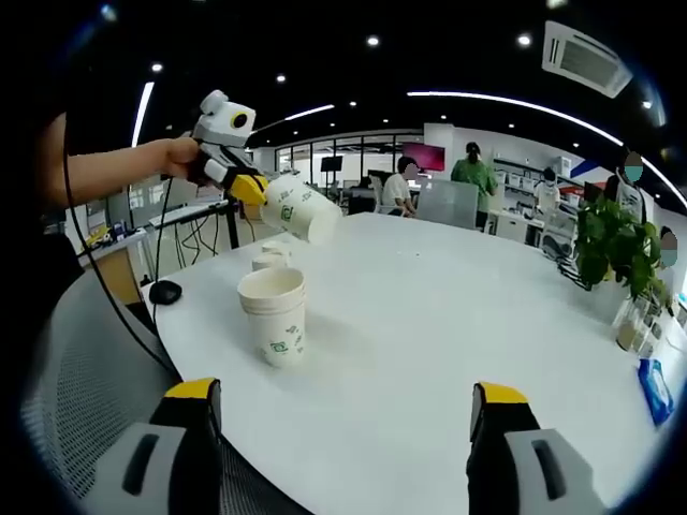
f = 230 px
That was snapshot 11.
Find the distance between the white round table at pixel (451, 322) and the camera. 0.322 metres.
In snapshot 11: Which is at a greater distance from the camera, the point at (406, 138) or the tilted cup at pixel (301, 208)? The point at (406, 138).
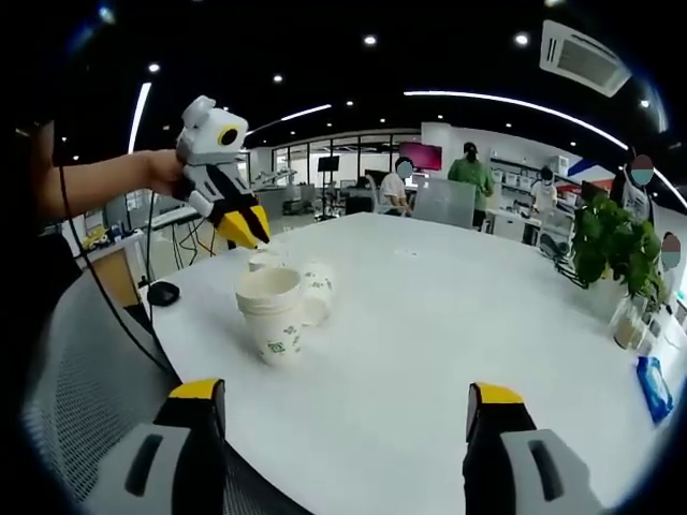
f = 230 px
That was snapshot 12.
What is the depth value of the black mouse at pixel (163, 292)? 0.372 metres.
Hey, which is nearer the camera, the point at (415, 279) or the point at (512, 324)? The point at (512, 324).
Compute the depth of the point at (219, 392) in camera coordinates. 0.083 metres.
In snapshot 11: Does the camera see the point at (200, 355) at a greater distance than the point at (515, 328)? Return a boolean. False
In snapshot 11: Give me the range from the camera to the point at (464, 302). 0.378 metres.
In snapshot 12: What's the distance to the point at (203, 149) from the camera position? 0.188 metres.
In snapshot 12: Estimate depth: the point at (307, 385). 0.218 metres.
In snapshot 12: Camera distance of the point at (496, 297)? 0.388 metres.
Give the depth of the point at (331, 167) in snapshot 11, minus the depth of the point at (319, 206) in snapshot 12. -0.861 metres.
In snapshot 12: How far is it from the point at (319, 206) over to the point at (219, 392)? 5.376 metres.
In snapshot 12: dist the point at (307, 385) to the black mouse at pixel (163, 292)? 0.390 metres.
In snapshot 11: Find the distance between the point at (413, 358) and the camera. 0.255 metres.
